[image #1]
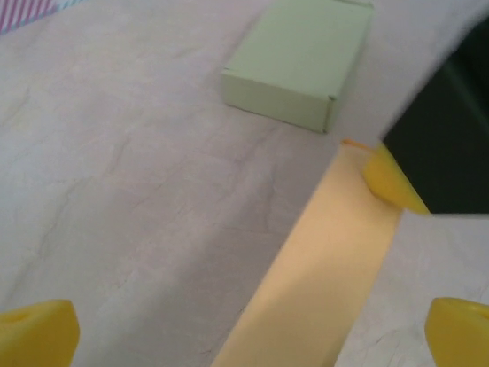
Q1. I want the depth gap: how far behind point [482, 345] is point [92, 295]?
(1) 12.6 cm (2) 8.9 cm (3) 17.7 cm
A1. 3

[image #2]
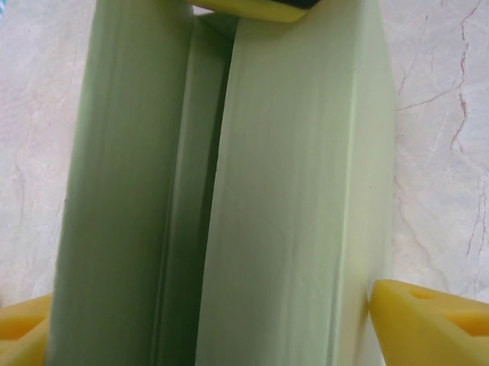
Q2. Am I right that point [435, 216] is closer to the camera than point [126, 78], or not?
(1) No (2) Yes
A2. 1

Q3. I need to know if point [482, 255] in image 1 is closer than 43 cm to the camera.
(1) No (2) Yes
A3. 2

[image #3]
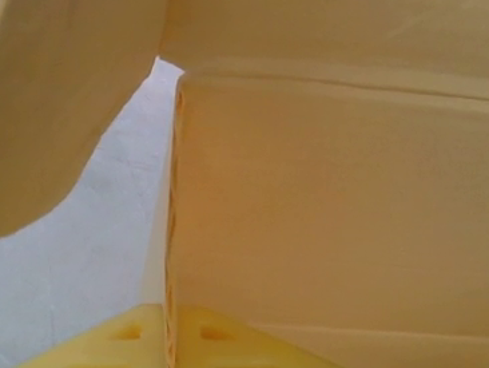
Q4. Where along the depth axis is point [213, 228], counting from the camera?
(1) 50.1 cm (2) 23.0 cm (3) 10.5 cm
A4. 3

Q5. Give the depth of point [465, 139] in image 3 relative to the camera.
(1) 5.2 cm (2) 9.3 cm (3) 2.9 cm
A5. 2

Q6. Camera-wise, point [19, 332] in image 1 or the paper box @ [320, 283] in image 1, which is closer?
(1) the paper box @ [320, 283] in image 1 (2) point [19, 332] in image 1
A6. 2

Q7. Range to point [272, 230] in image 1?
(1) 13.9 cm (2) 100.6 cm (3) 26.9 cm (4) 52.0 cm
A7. 3

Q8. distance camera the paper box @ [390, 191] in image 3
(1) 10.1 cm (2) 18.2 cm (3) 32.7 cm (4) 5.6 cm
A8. 1

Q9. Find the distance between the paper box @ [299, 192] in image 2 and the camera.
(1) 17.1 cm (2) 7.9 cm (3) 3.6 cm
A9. 2

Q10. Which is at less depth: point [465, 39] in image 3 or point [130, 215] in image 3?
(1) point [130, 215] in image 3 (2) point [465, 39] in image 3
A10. 2

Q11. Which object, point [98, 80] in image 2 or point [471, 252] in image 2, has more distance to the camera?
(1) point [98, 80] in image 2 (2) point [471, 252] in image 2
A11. 2

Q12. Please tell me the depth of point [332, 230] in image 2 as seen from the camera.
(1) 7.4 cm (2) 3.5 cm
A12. 1

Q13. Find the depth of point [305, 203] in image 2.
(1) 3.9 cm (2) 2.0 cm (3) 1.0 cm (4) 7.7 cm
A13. 4

